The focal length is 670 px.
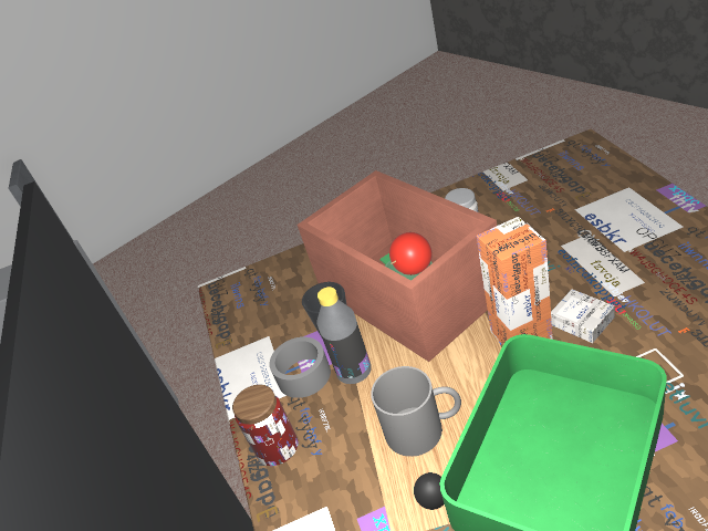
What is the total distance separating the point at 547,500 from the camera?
0.894 meters

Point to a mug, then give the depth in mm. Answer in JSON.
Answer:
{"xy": [405, 397], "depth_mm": 1044}

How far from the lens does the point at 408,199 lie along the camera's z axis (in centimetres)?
124.6

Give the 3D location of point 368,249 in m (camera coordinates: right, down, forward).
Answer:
(0.030, -0.032, 1.355)

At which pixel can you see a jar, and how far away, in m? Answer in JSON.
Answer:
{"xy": [264, 425], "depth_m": 0.976}

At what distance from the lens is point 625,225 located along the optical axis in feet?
4.172

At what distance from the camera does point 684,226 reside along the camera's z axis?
123.2 cm

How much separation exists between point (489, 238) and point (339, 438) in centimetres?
39.0

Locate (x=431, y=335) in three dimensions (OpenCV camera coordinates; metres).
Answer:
(0.129, 0.116, 1.105)

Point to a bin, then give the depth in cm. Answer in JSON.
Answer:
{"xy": [556, 440], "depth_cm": 95.8}

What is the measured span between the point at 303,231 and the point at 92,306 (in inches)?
16.81

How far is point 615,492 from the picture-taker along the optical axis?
880 mm

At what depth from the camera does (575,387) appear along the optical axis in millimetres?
1018

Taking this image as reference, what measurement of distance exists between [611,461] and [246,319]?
71.5 centimetres

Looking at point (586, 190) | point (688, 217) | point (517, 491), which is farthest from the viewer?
point (586, 190)

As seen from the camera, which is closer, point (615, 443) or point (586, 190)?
point (615, 443)

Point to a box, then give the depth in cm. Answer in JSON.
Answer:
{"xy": [582, 315], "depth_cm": 109.0}

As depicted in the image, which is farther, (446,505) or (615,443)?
(615,443)

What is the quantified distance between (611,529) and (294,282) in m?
0.753

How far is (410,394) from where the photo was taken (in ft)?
3.406

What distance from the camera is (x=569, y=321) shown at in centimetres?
108.8
